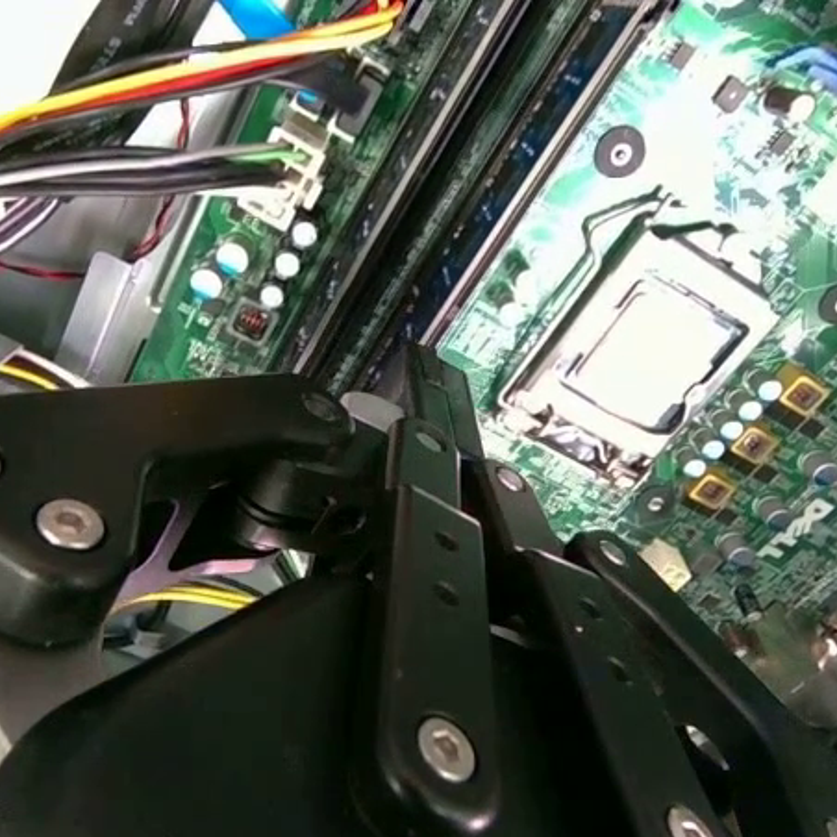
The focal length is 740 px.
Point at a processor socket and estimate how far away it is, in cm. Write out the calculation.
Pixel: (669, 319)
Edge pixels: (558, 450), (717, 258)
Size in the image = sqrt((717 - 558)^2 + (450 - 258)^2) = 249 px
True size: about 6.6 cm
Distance = focal length * true size / size in the image = 740 * 6.6 / 249 = 19.6 cm
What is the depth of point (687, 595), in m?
0.247
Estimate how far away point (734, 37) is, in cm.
16.0
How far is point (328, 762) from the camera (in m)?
0.065
